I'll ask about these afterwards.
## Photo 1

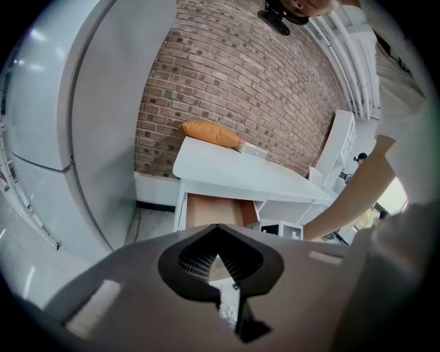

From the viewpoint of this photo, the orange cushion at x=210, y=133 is 58 centimetres away.
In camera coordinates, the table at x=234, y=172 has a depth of 31 centimetres.
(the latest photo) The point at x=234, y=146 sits 66 centimetres from the camera.
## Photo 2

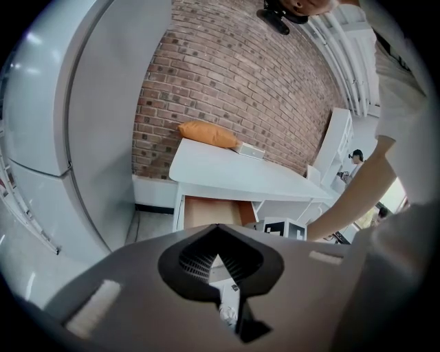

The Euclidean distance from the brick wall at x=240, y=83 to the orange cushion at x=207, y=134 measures 50 centimetres.
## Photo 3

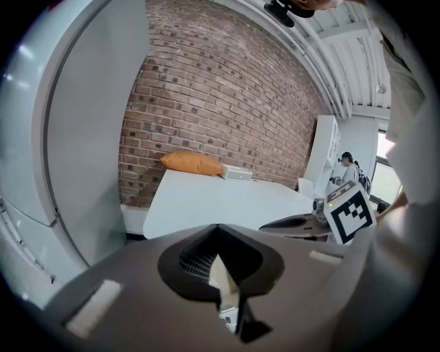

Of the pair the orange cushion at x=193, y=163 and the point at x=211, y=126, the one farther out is the point at x=211, y=126.
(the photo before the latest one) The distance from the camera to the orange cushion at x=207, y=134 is 58 centimetres.
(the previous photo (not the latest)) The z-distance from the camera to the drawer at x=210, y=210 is 44 centimetres.
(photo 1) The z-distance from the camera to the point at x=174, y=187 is 85 centimetres.
